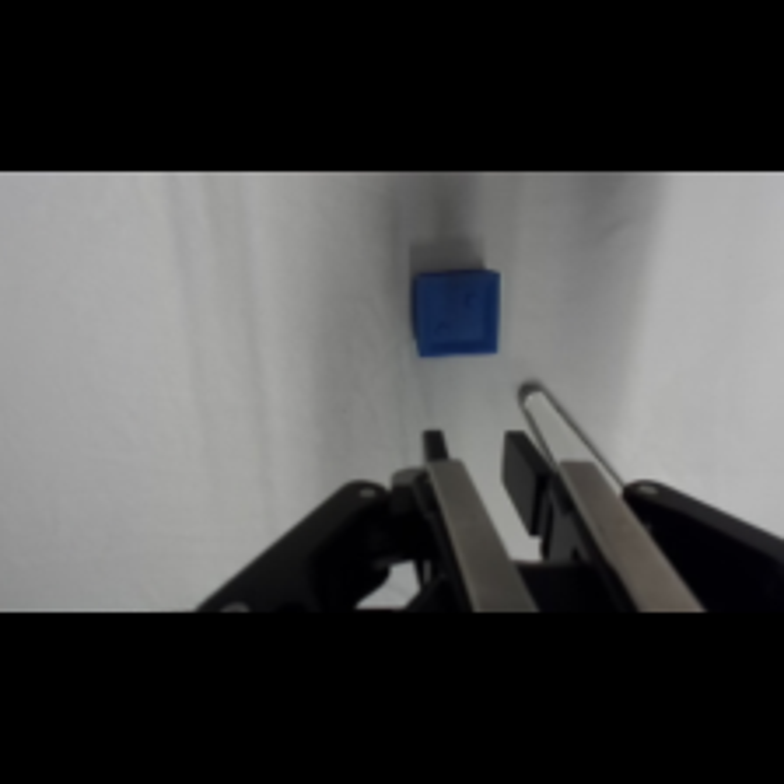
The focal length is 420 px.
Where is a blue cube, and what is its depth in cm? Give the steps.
Position in the image: (456, 309)
Edge pixels: (411, 311), (498, 311)
Size in pixels = 498 − 411 = 87 px
True size ≈ 6.1 cm
Distance = focal length × true size / size in pixels = 420 × 6.1 / 87 = 29.4 cm
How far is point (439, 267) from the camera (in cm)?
32.9
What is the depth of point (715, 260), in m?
0.33
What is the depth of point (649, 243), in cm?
32.3
